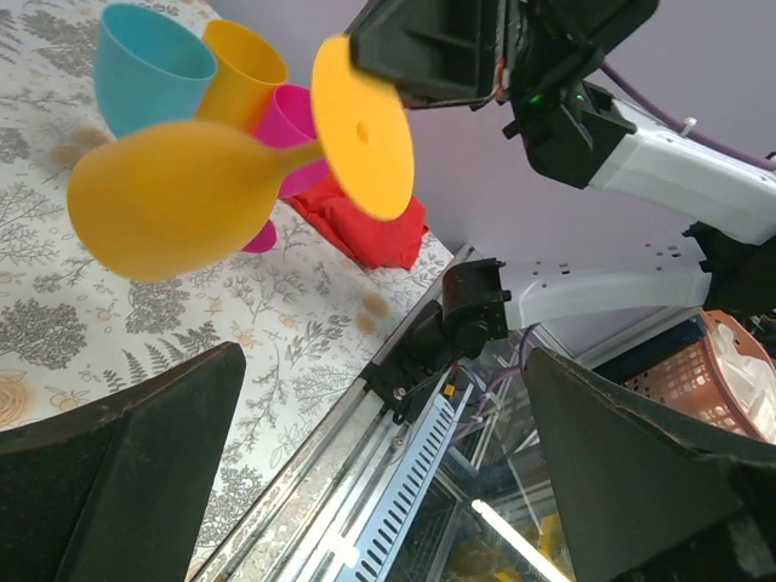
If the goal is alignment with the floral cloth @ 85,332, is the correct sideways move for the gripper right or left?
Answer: Left
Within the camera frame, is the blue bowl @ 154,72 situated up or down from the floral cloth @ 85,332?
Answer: Up
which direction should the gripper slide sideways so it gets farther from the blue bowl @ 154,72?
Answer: Right
